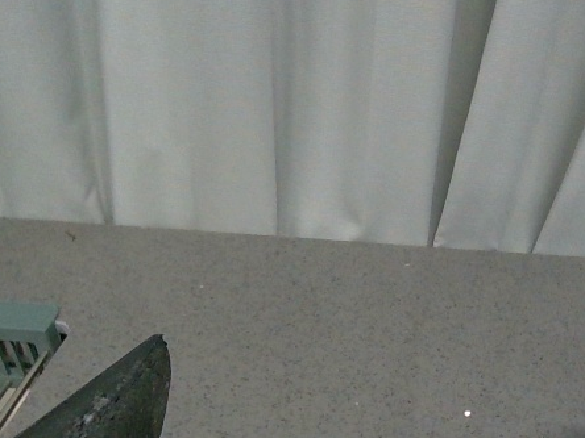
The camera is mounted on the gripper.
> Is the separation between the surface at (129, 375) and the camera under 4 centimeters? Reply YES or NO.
NO.
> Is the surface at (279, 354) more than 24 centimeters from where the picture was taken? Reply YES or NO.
YES.
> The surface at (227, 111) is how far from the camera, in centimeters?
60.3 centimeters.
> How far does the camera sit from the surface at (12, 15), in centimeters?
58.8 centimeters.
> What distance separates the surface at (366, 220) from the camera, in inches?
25.5 inches.
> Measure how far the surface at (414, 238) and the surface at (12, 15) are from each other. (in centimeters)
50.4 centimeters.
